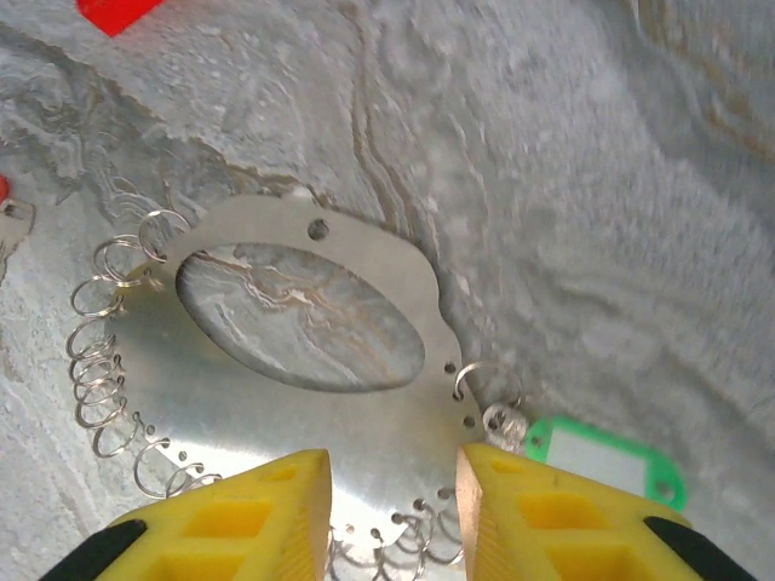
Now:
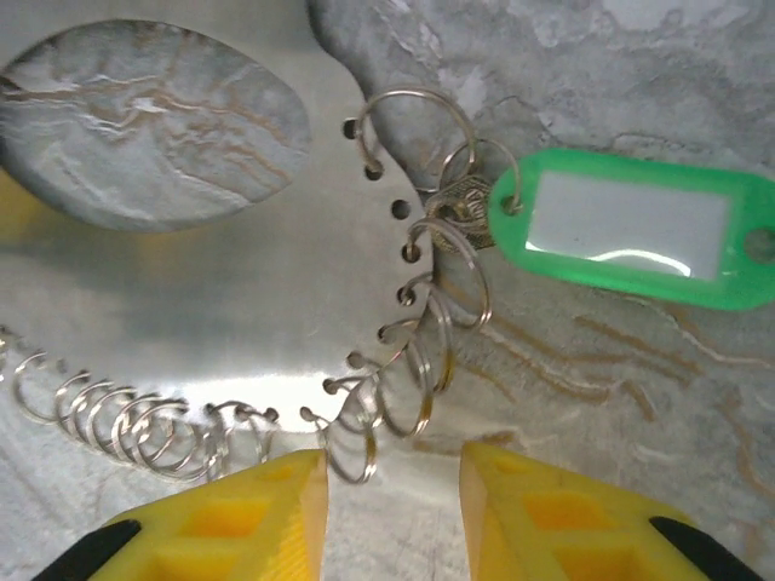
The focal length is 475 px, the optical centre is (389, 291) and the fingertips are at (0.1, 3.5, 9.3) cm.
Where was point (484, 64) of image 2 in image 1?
[517, 347]
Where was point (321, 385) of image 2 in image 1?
[390, 516]
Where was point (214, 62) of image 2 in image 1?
[356, 288]
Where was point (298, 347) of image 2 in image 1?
[381, 488]
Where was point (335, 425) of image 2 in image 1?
[394, 546]
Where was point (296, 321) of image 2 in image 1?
[384, 469]
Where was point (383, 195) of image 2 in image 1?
[460, 411]
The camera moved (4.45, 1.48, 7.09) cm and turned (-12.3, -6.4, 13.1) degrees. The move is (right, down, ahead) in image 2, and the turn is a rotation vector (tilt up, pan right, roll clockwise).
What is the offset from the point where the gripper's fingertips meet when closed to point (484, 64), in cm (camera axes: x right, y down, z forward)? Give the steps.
Same point in image 1: (517, 347)
Lens distortion: small
Corrected for the turn = (517, 347) rotated by (12.3, 6.4, -13.1) degrees = (574, 207)
Disparity in y = 207 − 64 = 143 px
Pixels from centre = 207 − 291 = -84 px
Depth = (focal length × move down − pixels from centre × move ahead) / disparity = (475 × 1.48 − (-84) × 7.09) / 143 = (703 − (-595.56)) / 143 = 1298.56 / 143 = 9.1 cm
Right of the camera = (x − centre x) × depth / focal length = (484 − 389) × 9.1 / 475 = 1.8 cm
Down from the camera = (y − centre y) × depth / focal length = (64 − 291) × 9.1 / 475 = -4.3 cm
From the fingertips = (right, down, depth) − fingertips = (1.8, -4.3, 9.1) − (0.1, 3.5, 9.3) = (1.7, -7.8, -0.2) cm
Between the fingers? no
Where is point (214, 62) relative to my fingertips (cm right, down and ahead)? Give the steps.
Same point in image 1: (356, 288)
Lens distortion: small
Corrected for the turn = (356, 288) rotated by (12.3, 6.4, -13.1) degrees = (397, 187)
Disparity in x = 397 − 214 = 183 px
Pixels from centre = 397 − 389 = 8 px
Depth = (focal length × move right − pixels from centre × move ahead) / disparity = (475 × 4.45 − 8 × 7.09) / 183 = (2113.75 − 56.72) / 183 = 2057.03 / 183 = 11.2 cm
Right of the camera = (x − centre x) × depth / focal length = (214 − 389) × 11.2 / 475 = -4.1 cm
Down from the camera = (y − centre y) × depth / focal length = (62 − 291) × 11.2 / 475 = -5.4 cm
From the fingertips = (right, down, depth) − fingertips = (-4.1, -5.4, 11.2) − (0.1, 3.5, 9.3) = (-4.2, -8.9, 1.9) cm
Between the fingers? no
